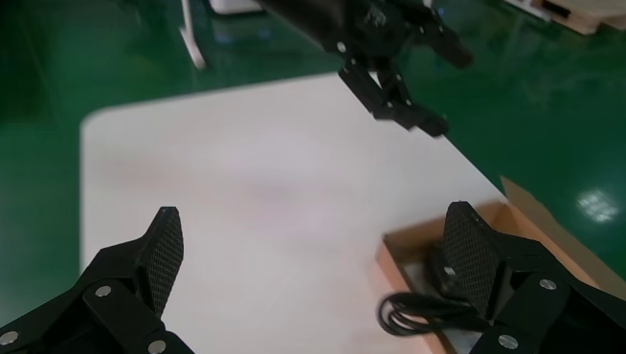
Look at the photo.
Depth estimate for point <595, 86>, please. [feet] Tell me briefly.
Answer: The camera is 8.2 feet from point <595, 86>.
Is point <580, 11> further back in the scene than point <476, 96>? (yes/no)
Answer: Yes.
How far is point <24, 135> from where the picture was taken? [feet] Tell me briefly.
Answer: The camera is 6.0 feet from point <24, 135>.
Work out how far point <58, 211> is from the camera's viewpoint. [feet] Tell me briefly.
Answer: Estimated at 4.9 feet.
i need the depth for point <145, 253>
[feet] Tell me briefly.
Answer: Depth: 0.4 feet.
